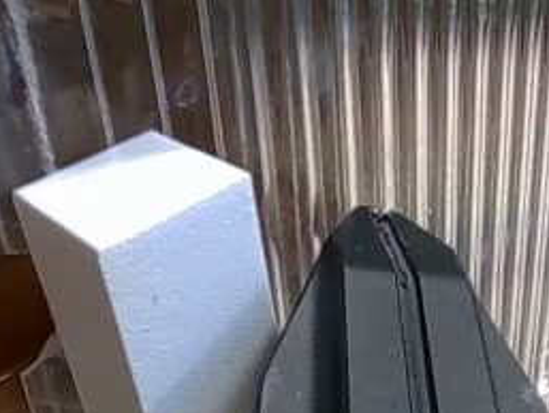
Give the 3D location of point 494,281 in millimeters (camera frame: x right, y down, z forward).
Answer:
(41, 14, 157)

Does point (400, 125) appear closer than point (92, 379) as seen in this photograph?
No

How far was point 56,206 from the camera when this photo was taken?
0.277 feet

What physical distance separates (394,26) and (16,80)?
0.05 metres

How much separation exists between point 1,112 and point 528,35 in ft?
0.29

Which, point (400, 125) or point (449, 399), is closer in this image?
point (449, 399)

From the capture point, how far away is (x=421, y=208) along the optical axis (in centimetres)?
13.4

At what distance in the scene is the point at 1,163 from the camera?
9.0cm

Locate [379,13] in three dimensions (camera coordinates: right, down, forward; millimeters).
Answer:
(14, -26, 113)

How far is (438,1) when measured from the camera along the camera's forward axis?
0.12m

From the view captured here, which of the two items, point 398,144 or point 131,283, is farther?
point 398,144

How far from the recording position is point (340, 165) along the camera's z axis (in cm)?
11.9

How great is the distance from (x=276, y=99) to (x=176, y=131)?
0.01 metres

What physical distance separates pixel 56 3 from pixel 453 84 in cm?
6.5

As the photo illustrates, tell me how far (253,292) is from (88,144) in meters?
0.02

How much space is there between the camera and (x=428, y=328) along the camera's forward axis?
0.269ft

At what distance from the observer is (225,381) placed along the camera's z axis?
0.09 meters

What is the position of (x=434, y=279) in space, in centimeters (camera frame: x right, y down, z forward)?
(1.7, 0.8, 9.0)

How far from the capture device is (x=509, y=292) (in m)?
0.16

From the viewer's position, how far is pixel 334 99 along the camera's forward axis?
4.48 inches

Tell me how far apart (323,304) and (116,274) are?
2.2 cm
